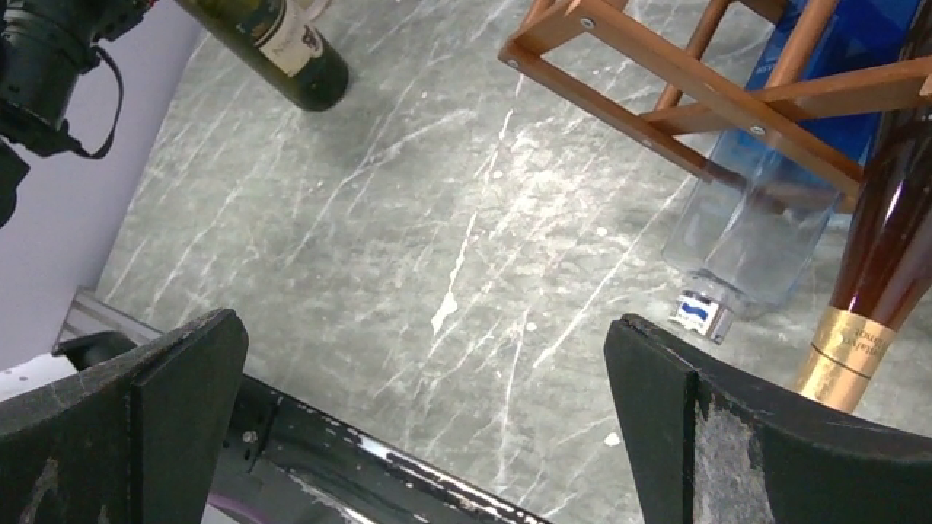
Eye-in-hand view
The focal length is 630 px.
To measure how far the gold foil is from the gripper, holding the tape's zero end at the gripper, which way would the tape run as seen from the camera, left or right?
Options: left | right
Answer:
right
With respect to the gold foil, does a leftward slide of the gripper in the camera image move it toward it or away from it?
Options: away from it | toward it
Answer:
away from it
